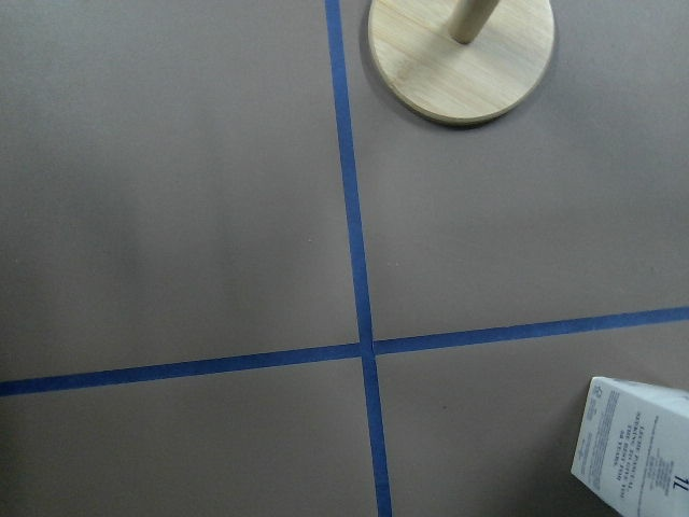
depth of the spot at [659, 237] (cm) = 34.4
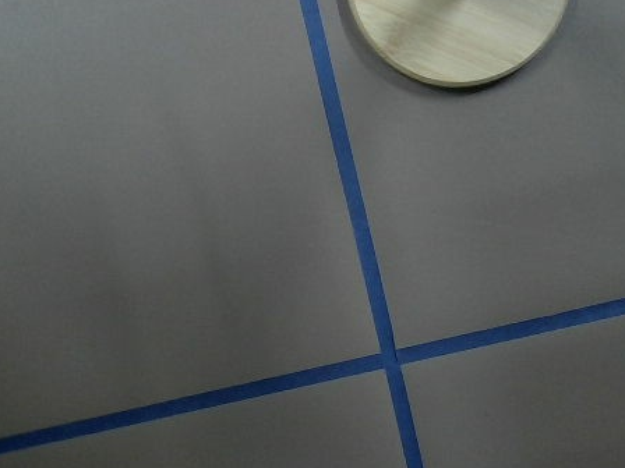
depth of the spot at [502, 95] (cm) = 37.8
